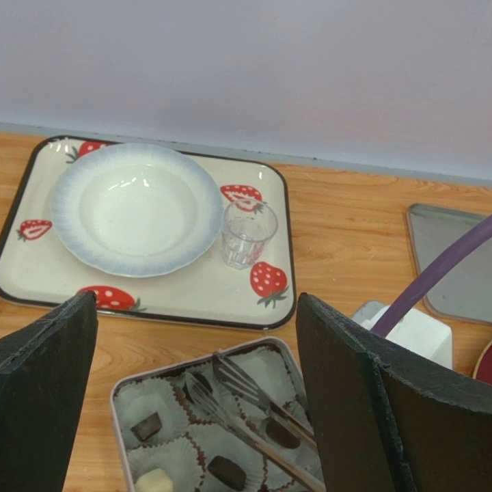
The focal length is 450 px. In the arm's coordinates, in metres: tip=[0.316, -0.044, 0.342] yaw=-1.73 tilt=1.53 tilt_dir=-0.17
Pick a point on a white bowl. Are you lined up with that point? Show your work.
White bowl: at (135, 195)
Going straight down, the gripper lands at: (149, 478)
Error right in the image ≈ -0.042 m
Error up in the image ≈ 0.333 m
Image right, in the arm's axes = (cos(yaw), sin(yaw)) = (cos(-1.73), sin(-1.73)) = (-0.159, -0.987)
Image up, in the arm's axes = (-sin(yaw), cos(yaw)) = (0.987, -0.159)
Move = error right * image right + error up * image up = -0.042 * (-0.159, -0.987) + 0.333 * (0.987, -0.159) = (0.335, -0.011) m
Goal = tip + move = (0.316, -0.044) + (0.335, -0.011) = (0.651, -0.055) m
Distance to move = sqrt(0.335^2 + (-0.011)^2) = 0.335 m
Lined up (within 0.02 m)? 0.335 >= 0.02, so no
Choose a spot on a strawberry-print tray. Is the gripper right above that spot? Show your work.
Strawberry-print tray: at (208, 294)
Going straight down, the gripper lands at: (149, 478)
Error right in the image ≈ 0.056 m
Error up in the image ≈ 0.204 m
Image right, in the arm's axes = (cos(yaw), sin(yaw)) = (cos(-1.73), sin(-1.73)) = (-0.159, -0.987)
Image up, in the arm's axes = (-sin(yaw), cos(yaw)) = (0.987, -0.159)
Move = error right * image right + error up * image up = 0.056 * (-0.159, -0.987) + 0.204 * (0.987, -0.159) = (0.192, -0.088) m
Goal = tip + move = (0.316, -0.044) + (0.192, -0.088) = (0.508, -0.132) m
Distance to move = sqrt(0.192^2 + (-0.088)^2) = 0.211 m
Lined up (within 0.02 m)? 0.211 >= 0.02, so no
